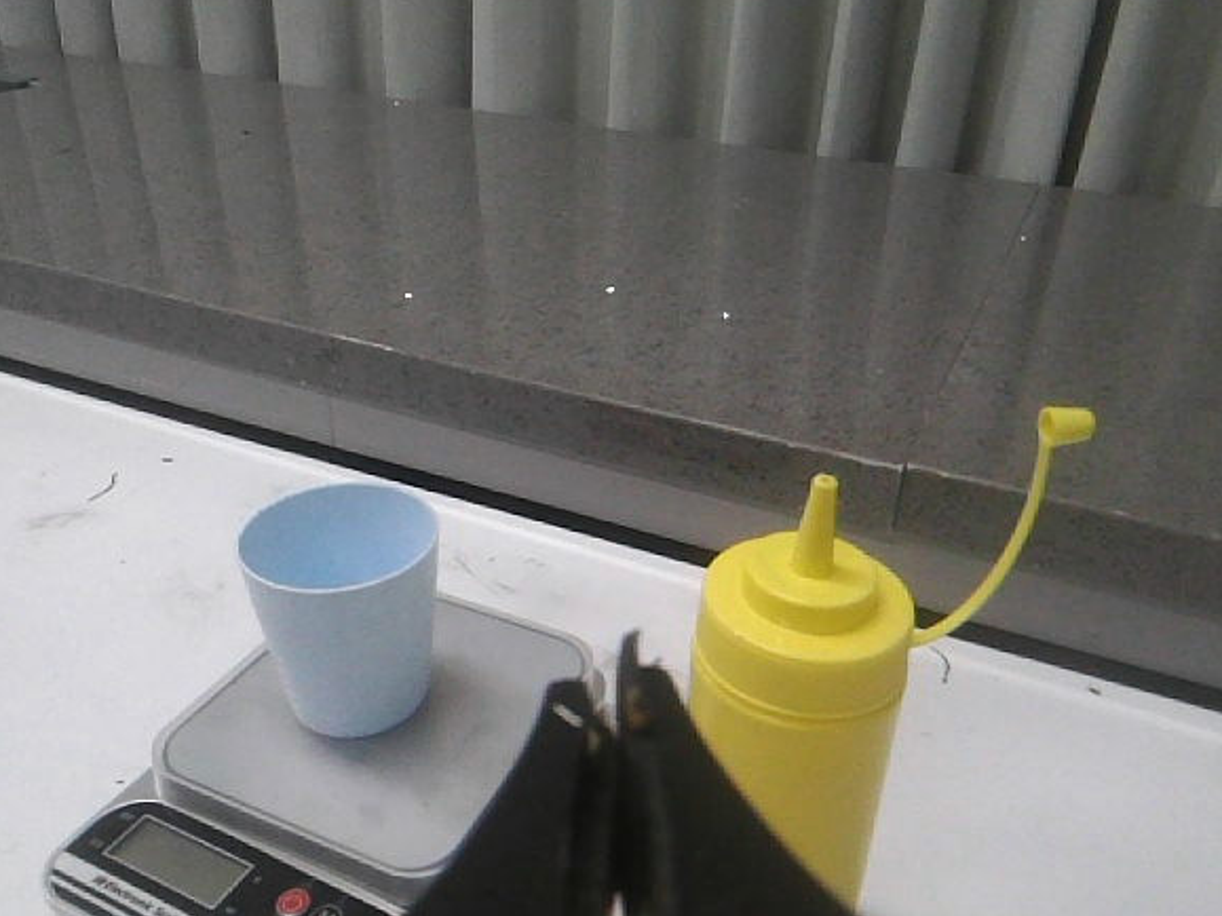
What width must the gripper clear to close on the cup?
7 cm or so.
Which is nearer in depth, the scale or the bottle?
The bottle is closest.
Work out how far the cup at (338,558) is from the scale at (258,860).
12 cm or so.
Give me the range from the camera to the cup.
Roughly 43 cm.
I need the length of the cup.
Looks like 10 cm.
